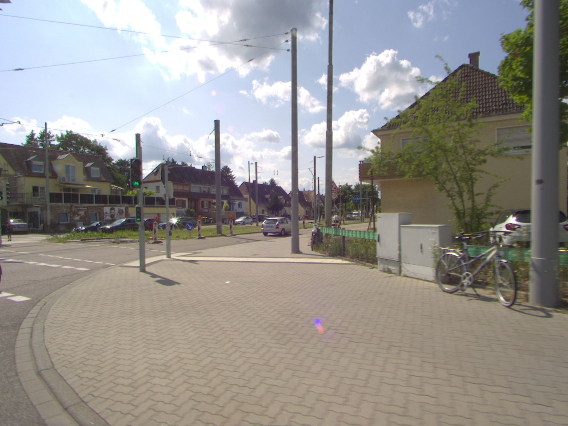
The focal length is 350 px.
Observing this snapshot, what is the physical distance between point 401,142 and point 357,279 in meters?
15.2

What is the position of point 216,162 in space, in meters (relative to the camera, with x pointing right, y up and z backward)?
(-5.25, 3.78, -26.97)

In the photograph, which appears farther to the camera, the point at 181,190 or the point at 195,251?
the point at 181,190

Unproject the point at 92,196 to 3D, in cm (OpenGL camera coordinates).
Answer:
(-2286, 192, -4091)

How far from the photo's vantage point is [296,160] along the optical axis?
44.2ft

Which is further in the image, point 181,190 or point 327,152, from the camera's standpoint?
point 181,190

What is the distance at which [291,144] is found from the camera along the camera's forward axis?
1351 centimetres

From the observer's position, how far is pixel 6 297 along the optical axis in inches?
264

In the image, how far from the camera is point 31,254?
47.0ft

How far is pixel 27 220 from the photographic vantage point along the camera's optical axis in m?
38.8

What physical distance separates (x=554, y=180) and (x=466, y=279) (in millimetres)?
1871

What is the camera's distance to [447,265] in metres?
6.21

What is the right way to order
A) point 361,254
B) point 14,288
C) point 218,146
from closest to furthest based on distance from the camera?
point 14,288 → point 361,254 → point 218,146

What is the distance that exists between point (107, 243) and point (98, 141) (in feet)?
167

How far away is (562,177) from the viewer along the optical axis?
16.7 feet

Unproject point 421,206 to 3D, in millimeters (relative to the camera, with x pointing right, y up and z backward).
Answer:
(7931, 351, -20370)

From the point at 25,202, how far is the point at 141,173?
3932 centimetres

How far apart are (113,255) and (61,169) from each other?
35352mm

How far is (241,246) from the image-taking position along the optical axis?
701 inches

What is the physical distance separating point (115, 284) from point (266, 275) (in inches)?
140

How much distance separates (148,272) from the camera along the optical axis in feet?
31.8

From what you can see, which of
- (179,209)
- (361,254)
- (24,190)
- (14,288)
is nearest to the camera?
(14,288)

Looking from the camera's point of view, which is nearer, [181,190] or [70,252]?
[70,252]
